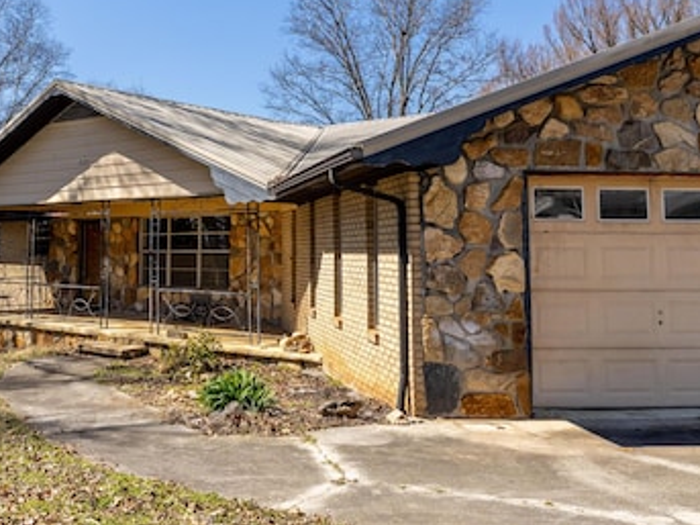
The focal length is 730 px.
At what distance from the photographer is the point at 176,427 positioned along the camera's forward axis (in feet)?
23.1

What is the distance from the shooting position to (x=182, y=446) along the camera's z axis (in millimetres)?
6337

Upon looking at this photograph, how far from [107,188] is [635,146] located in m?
8.31

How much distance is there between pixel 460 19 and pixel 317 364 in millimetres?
22846

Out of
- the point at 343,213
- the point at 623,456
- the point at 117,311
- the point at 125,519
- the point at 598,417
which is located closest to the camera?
the point at 125,519

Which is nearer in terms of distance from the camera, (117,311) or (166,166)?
(166,166)

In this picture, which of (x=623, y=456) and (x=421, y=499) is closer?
(x=421, y=499)

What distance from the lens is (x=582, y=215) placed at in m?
7.84

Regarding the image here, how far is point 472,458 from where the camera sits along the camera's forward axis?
6.09 m

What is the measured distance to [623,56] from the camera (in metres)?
7.05

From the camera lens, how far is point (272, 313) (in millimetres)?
13631

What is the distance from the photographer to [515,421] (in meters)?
7.35

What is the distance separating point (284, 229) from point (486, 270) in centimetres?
648

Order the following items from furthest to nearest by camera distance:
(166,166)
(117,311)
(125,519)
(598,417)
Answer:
(117,311) > (166,166) > (598,417) > (125,519)

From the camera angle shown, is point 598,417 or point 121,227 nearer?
point 598,417

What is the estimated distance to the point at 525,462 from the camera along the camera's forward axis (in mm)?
6032

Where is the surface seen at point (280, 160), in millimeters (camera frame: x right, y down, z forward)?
(-1124, -1640, 11506)

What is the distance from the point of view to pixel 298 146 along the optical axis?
13.4 metres

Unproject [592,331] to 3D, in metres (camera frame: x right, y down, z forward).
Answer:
(2.45, 0.69, 7.91)

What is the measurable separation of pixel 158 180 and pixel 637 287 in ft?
23.4

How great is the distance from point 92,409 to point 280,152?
5.91 metres

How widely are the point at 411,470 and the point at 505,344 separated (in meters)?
2.11

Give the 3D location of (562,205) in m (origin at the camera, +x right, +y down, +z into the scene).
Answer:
(2.14, -0.60, 7.77)
